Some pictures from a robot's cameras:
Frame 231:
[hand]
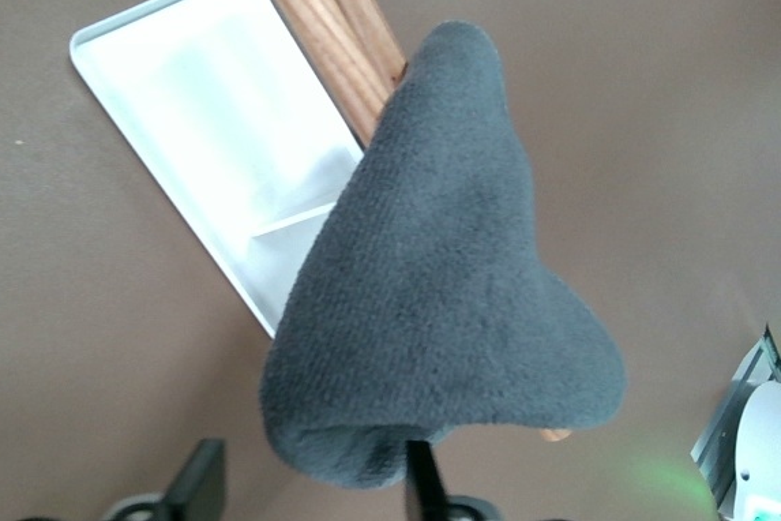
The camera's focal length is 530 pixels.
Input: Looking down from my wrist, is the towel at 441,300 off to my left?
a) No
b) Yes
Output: a)
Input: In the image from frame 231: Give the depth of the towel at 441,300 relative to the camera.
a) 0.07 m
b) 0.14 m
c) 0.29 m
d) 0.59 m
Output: b)
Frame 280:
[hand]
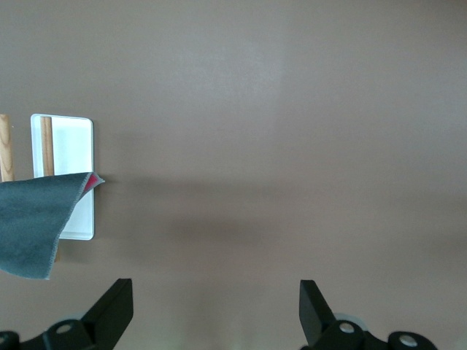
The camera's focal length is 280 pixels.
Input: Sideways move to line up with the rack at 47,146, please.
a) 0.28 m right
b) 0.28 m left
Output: b)
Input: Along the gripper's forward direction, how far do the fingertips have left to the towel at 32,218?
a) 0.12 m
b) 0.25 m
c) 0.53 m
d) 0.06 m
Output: b)
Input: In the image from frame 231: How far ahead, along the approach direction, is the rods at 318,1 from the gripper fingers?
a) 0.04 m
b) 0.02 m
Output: a)
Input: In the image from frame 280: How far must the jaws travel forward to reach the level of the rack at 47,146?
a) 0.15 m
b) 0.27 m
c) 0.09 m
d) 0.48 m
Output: b)
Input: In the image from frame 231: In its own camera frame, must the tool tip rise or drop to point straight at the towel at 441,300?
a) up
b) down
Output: a)
